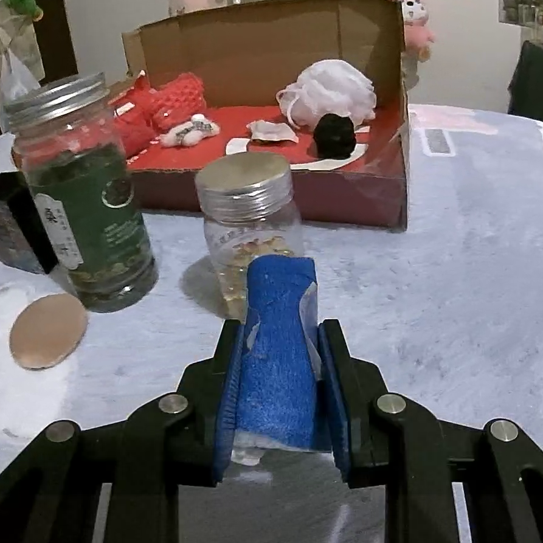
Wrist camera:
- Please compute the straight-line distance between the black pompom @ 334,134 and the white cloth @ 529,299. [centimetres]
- approx. 20.2 centimetres
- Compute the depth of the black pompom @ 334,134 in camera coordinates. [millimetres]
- approx. 304 millimetres
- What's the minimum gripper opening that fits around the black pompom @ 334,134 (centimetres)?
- approx. 3.6 centimetres
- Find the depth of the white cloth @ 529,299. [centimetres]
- approx. 16.7 centimetres
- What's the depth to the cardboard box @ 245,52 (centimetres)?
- approx. 43.1 centimetres
